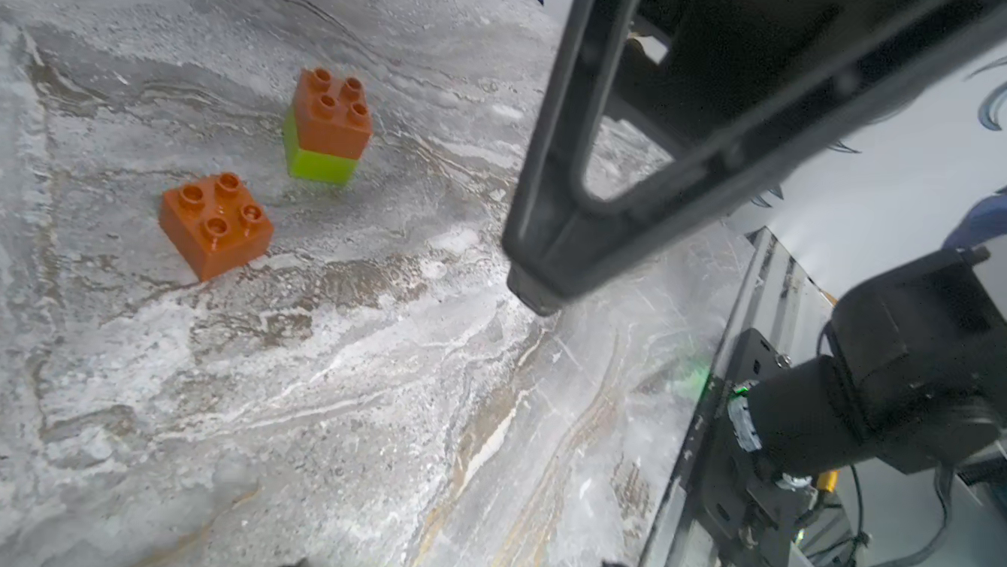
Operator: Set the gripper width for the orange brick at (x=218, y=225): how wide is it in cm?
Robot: 3.4
